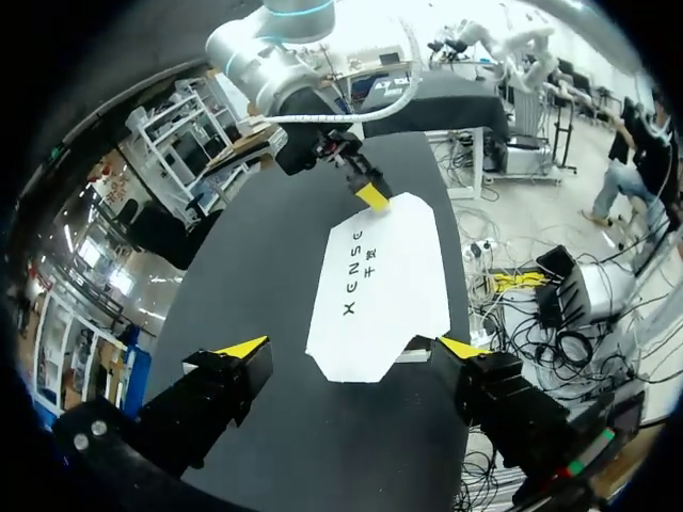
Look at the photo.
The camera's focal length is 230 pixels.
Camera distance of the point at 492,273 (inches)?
38.8

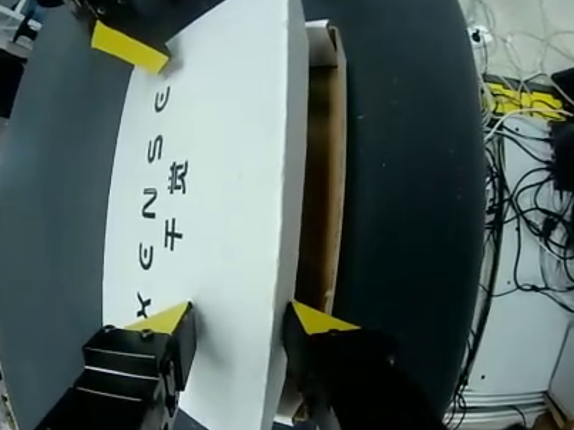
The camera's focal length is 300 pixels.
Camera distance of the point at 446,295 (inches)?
5.6

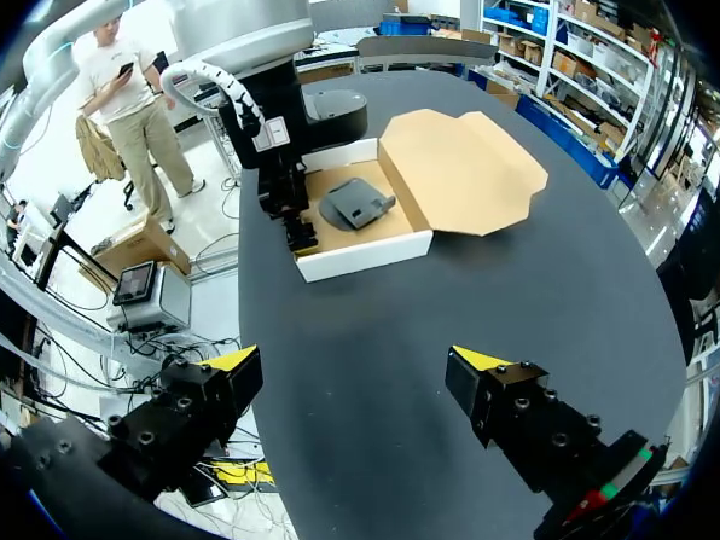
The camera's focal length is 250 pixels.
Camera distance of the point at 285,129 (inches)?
6.8

